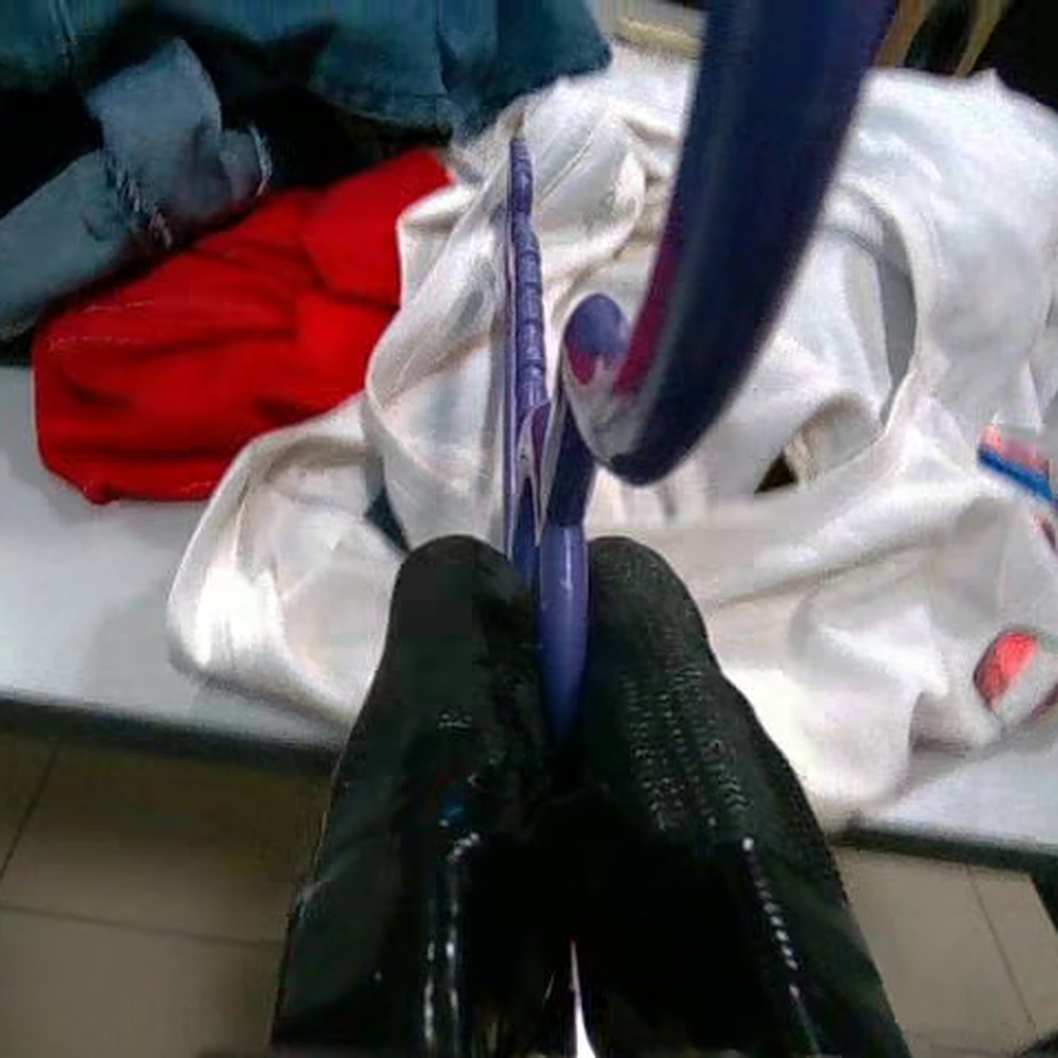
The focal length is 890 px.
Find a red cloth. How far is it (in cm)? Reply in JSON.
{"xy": [247, 331], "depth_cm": 25.6}
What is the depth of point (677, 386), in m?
0.051
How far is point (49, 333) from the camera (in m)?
0.252
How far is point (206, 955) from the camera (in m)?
0.844
